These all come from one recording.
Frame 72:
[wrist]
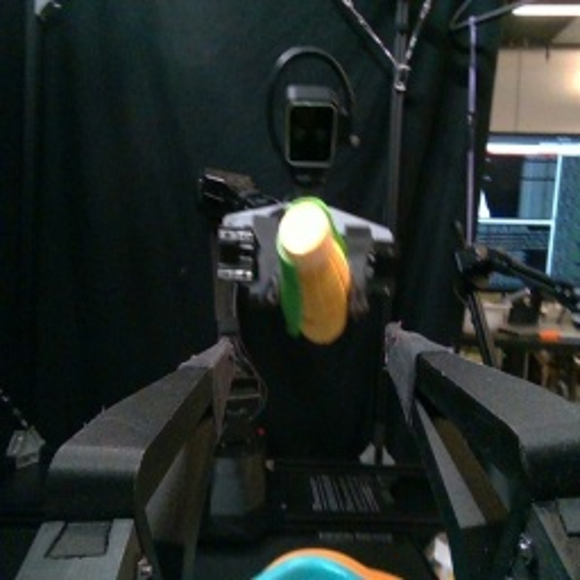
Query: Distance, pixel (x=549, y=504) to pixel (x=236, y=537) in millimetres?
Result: 527
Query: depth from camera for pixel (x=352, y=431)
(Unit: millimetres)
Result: 787
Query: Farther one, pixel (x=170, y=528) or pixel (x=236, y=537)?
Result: pixel (x=236, y=537)
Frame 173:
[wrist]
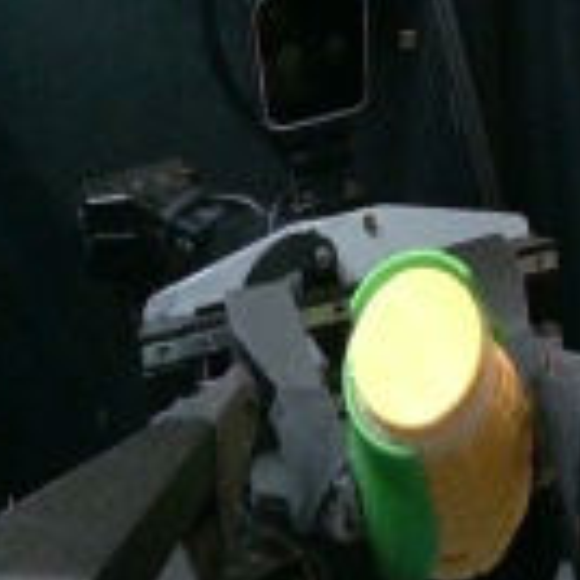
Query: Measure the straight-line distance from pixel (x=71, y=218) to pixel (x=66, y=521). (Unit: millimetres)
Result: 625
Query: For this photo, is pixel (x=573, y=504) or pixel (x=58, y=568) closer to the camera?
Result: pixel (x=58, y=568)
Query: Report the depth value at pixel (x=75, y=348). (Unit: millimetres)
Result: 684
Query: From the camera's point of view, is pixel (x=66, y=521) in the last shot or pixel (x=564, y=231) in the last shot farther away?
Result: pixel (x=564, y=231) in the last shot
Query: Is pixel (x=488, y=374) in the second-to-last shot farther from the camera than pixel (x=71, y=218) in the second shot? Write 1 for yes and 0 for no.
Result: 0
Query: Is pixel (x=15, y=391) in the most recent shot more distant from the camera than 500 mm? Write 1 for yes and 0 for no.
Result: 1
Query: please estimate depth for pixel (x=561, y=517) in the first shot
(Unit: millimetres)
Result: 68
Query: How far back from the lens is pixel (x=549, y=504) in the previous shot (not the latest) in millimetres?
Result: 70
